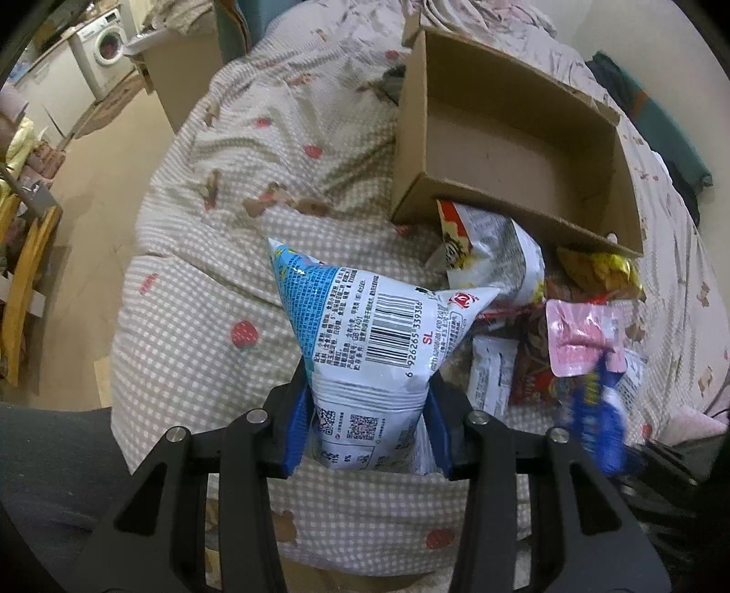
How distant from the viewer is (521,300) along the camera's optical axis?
165mm

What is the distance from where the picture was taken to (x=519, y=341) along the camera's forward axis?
0.207m

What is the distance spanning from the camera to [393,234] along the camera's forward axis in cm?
22.1

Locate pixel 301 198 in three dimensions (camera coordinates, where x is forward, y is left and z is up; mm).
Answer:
(229, 56, 81)

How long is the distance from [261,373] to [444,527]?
0.592 feet

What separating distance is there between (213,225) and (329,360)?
0.219 metres

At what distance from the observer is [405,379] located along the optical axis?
0.088 meters

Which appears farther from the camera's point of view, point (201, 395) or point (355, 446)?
point (201, 395)

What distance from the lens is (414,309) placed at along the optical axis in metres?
0.096

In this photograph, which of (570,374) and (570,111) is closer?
(570,374)

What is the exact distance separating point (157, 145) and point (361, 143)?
1.302 metres

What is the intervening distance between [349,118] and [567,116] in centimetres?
27.5

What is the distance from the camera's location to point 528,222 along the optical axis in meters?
0.189

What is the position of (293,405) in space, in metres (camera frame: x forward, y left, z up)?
(0.082, 0.023, -0.036)

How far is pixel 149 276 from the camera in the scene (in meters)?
0.178

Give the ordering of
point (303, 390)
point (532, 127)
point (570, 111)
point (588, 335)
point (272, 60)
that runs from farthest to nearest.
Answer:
point (272, 60) → point (532, 127) → point (570, 111) → point (588, 335) → point (303, 390)

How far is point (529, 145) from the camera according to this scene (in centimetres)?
29.0

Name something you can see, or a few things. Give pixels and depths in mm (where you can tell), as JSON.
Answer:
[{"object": "white bag", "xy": [493, 247], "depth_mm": 177}, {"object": "washing machine", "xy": [103, 46]}, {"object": "floor", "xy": [96, 192]}]
